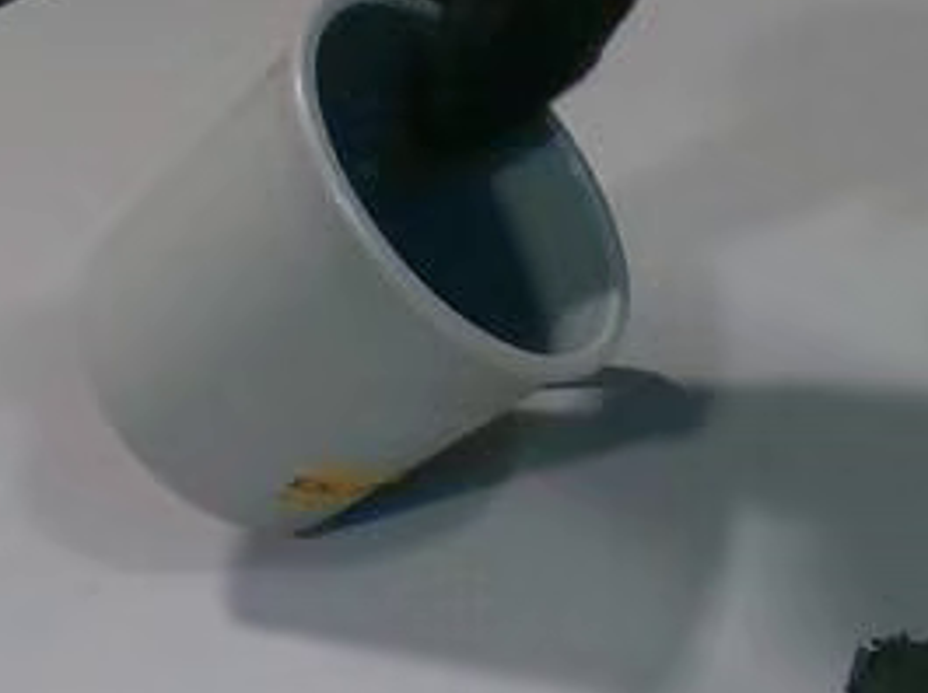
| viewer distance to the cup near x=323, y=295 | 24.0cm |
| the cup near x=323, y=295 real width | 9.6cm |
